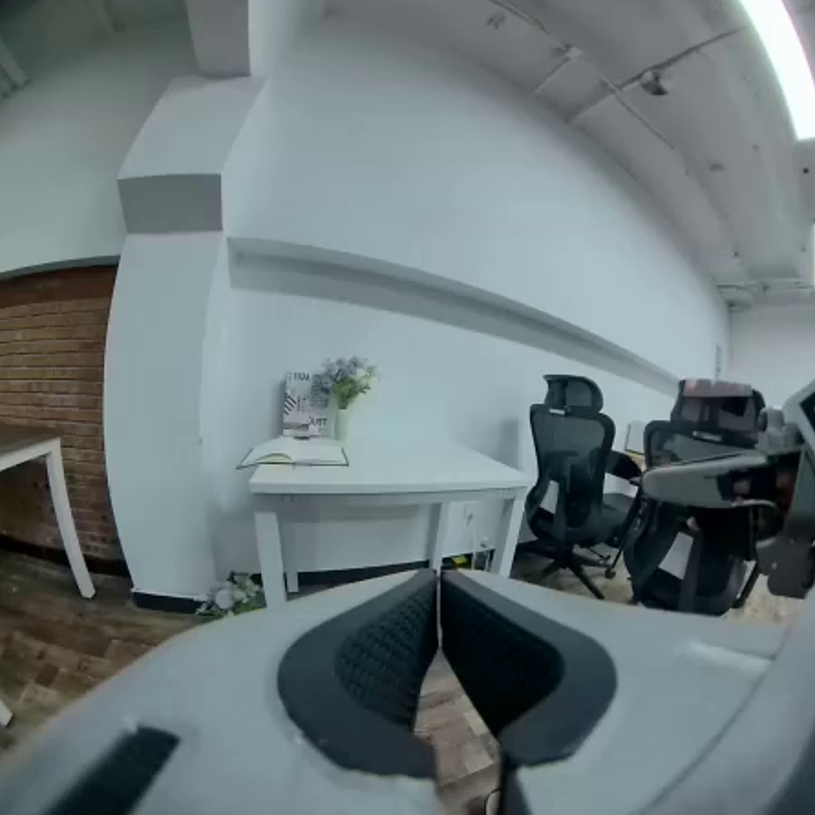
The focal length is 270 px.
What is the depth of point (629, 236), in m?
1.56
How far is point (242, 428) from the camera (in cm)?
98.3
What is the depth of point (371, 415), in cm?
119.7
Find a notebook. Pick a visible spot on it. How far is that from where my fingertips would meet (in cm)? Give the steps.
Where the fingertips would meet: at (455, 564), depth ~ 11.0 cm
Notebook: at (295, 455), depth ~ 72.5 cm
Ahead = object depth - fingertip depth = 72.5 - 11.0 = 61.5 cm
Right of the fingertips ~ -40.7 cm
Down from the fingertips ~ -0.4 cm
Total distance = sqrt(ahead**2 + right**2 + down**2) = sqrt(61.5**2 + (-40.7)**2 + (-0.4)**2) = 73.7 cm
